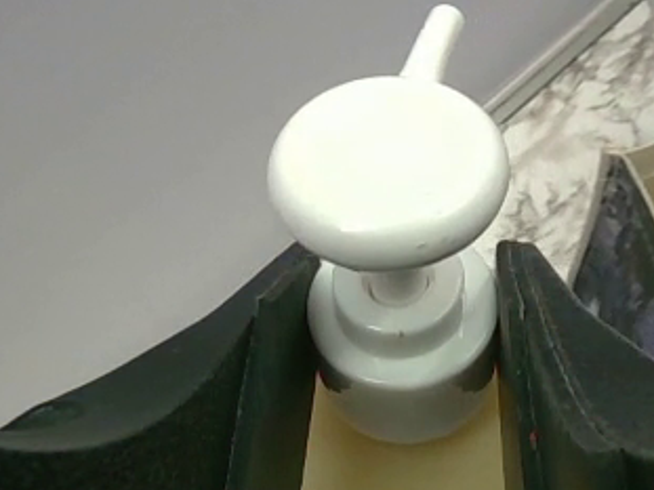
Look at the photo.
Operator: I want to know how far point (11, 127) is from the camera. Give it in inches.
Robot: That's 19.9 inches.
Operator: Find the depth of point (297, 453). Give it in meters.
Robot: Approximately 0.122 meters.
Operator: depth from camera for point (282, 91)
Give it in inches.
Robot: Somewhere near 25.3 inches.
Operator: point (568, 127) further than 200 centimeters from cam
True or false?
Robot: false
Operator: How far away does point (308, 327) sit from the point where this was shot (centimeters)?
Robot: It's 12.9 centimeters away.
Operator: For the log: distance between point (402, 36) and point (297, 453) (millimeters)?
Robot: Looks like 621 millimeters.
